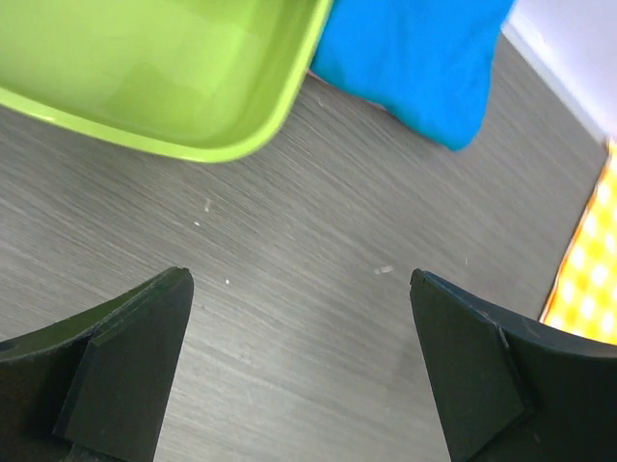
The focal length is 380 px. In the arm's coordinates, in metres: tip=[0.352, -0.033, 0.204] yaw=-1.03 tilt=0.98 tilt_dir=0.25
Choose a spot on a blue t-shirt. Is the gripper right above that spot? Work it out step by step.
Blue t-shirt: pixel (415, 58)
Spot straight below the gripper: (215, 262)
Offset right in the picture ~ 0.153 m
Offset up in the picture ~ 0.175 m
Picture right, in the arm's axes = (cos(yaw), sin(yaw)) = (cos(-1.03), sin(-1.03)) = (0.515, -0.857)
Picture up, in the arm's axes = (-sin(yaw), cos(yaw)) = (0.857, 0.515)
Move = offset right * picture right + offset up * picture up = 0.153 * (0.515, -0.857) + 0.175 * (0.857, 0.515) = (0.229, -0.041) m
Goal = tip + move = (0.352, -0.033) + (0.229, -0.041) = (0.581, -0.074) m
Distance to move = sqrt(0.229**2 + (-0.041)**2) = 0.233 m
Lined up (within 0.02 m)? 0.233 >= 0.02, so no
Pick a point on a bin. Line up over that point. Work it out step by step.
Bin: pixel (165, 78)
Spot straight below the gripper: (215, 262)
Offset right in the picture ~ -0.043 m
Offset up in the picture ~ 0.150 m
Picture right, in the arm's axes = (cos(yaw), sin(yaw)) = (cos(-1.03), sin(-1.03)) = (0.515, -0.857)
Picture up, in the arm's axes = (-sin(yaw), cos(yaw)) = (0.857, 0.515)
Move = offset right * picture right + offset up * picture up = -0.043 * (0.515, -0.857) + 0.150 * (0.857, 0.515) = (0.106, 0.114) m
Goal = tip + move = (0.352, -0.033) + (0.106, 0.114) = (0.458, 0.081) m
Distance to move = sqrt(0.106**2 + 0.114**2) = 0.156 m
Already lined up (within 0.02 m)? 0.156 >= 0.02, so no
